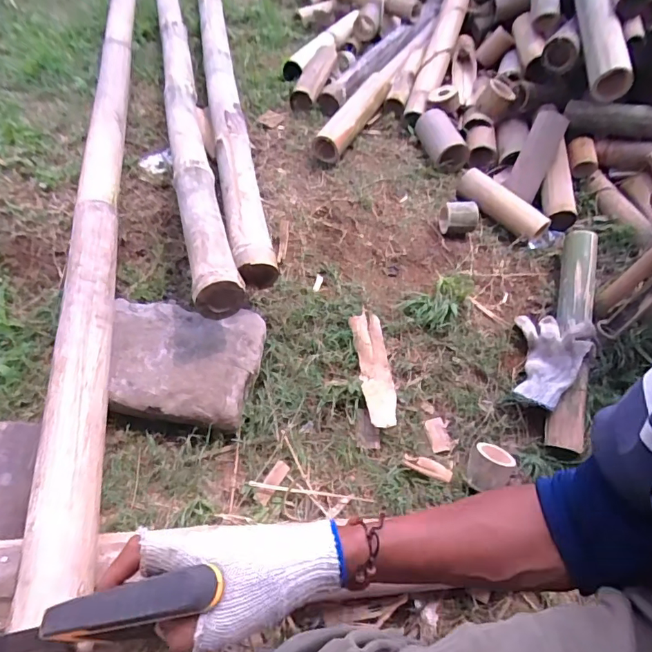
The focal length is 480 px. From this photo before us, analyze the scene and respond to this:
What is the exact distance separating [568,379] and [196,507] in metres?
0.603

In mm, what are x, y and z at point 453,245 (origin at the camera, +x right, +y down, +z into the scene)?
(248, -157, 936)

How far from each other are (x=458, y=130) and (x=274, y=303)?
0.604 m

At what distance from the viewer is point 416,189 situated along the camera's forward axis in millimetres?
1029

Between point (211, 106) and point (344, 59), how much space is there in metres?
0.423

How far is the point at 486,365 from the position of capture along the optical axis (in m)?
0.834

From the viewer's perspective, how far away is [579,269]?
863 millimetres

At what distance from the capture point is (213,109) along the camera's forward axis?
105.1cm

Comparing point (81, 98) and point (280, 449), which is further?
point (81, 98)

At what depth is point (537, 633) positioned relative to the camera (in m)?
0.247

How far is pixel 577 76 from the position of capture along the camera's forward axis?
3.666 feet

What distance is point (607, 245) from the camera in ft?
3.101

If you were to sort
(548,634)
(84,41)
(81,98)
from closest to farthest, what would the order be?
(548,634)
(81,98)
(84,41)

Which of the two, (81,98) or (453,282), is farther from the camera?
(81,98)

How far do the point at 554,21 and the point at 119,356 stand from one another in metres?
1.199

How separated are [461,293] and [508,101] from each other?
54.0cm

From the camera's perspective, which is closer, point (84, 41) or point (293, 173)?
point (293, 173)

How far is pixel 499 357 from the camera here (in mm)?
836

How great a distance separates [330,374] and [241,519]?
26.5 centimetres

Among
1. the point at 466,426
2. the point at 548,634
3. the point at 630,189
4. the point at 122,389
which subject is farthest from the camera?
the point at 630,189

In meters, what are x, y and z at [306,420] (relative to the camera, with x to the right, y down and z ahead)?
(-0.032, 0.155, 0.782)

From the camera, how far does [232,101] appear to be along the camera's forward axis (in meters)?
1.067

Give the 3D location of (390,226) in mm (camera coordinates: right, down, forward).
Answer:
(128, -196, 949)
